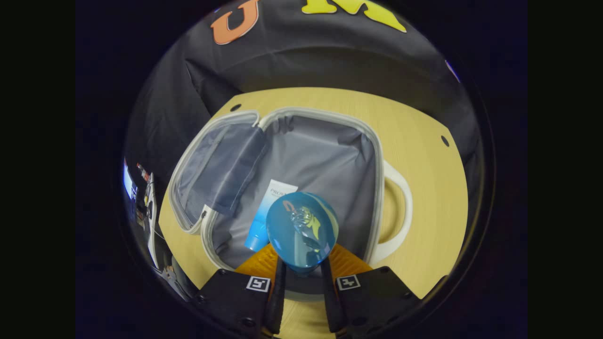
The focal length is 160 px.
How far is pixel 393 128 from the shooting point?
1.137 ft

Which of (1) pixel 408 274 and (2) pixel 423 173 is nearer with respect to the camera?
(1) pixel 408 274

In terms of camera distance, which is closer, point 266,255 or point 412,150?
point 266,255

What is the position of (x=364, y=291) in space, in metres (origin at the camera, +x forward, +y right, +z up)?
(0.057, 0.034, -0.065)

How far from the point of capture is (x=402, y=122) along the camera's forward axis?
1.154ft

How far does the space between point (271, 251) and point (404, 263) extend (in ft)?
0.840

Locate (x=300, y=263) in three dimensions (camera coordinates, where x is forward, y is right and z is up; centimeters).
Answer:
(7.4, 0.0, -5.0)

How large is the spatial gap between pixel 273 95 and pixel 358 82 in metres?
0.353

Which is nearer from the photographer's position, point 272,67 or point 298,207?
point 298,207

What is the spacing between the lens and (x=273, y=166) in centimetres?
32.4

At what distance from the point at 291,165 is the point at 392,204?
0.226m

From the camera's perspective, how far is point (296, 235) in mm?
78

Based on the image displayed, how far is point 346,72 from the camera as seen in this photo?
45.0 centimetres

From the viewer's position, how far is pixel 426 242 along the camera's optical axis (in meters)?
0.208

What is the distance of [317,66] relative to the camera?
0.446 m

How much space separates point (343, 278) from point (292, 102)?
1.832ft

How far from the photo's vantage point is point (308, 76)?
1.643 feet

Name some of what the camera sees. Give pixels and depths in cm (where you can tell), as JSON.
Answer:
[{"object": "tube", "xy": [262, 217]}, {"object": "round blue jar", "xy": [301, 230], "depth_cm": 7.9}, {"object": "white carry handle", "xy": [399, 211], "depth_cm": 25.4}, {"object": "table", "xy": [433, 188], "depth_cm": 25.3}]
